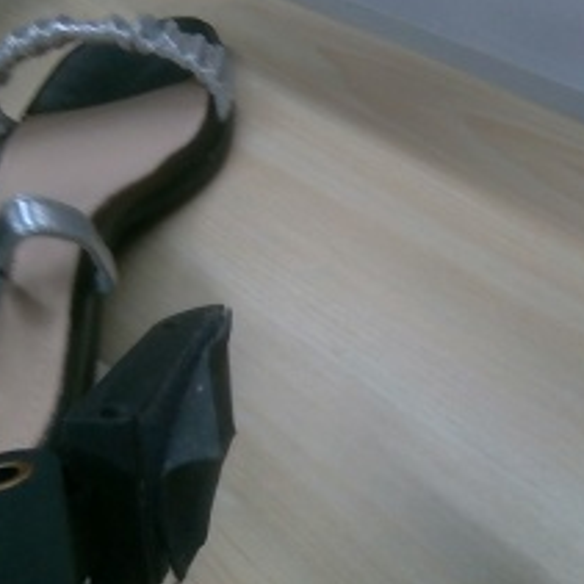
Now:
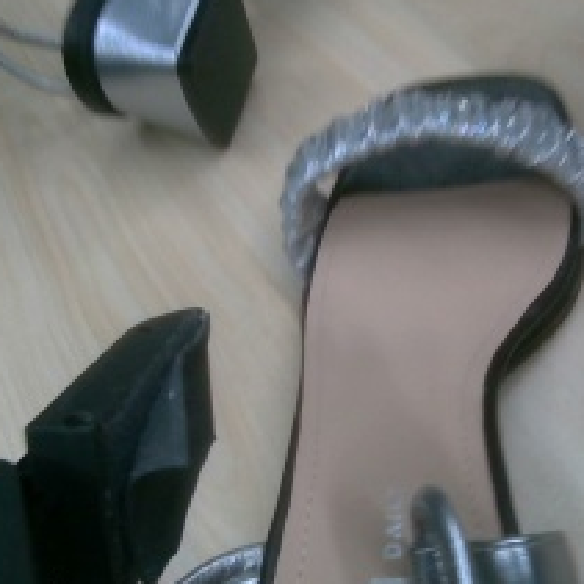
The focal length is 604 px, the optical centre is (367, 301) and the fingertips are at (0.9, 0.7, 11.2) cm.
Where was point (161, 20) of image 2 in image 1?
out of view
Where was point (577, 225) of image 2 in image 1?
[213, 105]
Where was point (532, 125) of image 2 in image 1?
[145, 22]
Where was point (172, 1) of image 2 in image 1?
out of view
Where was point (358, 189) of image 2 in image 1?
[43, 111]
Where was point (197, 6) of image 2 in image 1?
out of view
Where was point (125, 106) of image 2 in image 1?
out of view
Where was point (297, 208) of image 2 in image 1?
out of view
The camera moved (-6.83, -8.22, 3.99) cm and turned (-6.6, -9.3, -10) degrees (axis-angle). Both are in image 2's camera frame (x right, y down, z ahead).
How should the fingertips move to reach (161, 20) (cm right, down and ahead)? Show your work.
Match in image 1: out of view, so can't triangulate
Depth by eye ≈ 20.5 cm
Right of the camera = (x - centre x) · depth / focal length = (161 - 367) · 20.5 / 604 = -7.0 cm
Down from the camera = (y - centre y) · depth / focal length = (20 - 301) · 20.5 / 604 = -9.5 cm
Offset = (right, down, depth) - fingertips = (-7.0, -9.5, 20.5) - (0.9, 0.7, 11.2) = (-7.9, -10.2, 9.3) cm
Between the fingers? no
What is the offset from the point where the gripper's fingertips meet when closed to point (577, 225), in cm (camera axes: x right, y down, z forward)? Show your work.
Match in image 1: (213, 105)
Lens distortion: small
Corrected for the turn = (213, 105) rotated by (6.6, 9.3, 10) degrees = (352, 14)
Parallax in x = 352 - 577 = -225 px
Pixels from centre = 352 - 367 = -15 px
Depth = (focal length · move right - pixels from centre · move ahead) / parallax = (604 · (-6.83) - (-15) · 3.99) / (-225) = (-4125.32 - (-59.85)) / (-225) = -4065.47 / (-225) = 18.1 cm
Right of the camera = (x - centre x) · depth / focal length = (577 - 367) · 18.1 / 604 = 6.3 cm
Down from the camera = (y - centre y) · depth / focal length = (225 - 301) · 18.1 / 604 = -2.3 cm
Offset = (right, down, depth) - fingertips = (6.3, -2.3, 18.1) - (0.9, 0.7, 11.2) = (5.4, -3.0, 6.9) cm
Between the fingers? no
